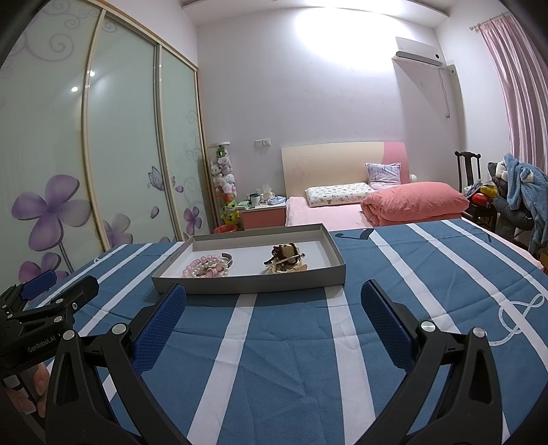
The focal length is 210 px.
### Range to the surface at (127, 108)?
It's 103.0 centimetres away.

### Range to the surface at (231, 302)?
It's 29.5 centimetres away.

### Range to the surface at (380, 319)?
It's 8.1 centimetres away.

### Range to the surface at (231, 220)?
It's 227.5 centimetres away.

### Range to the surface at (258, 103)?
It's 211.2 centimetres away.

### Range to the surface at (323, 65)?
It's 190.4 centimetres away.

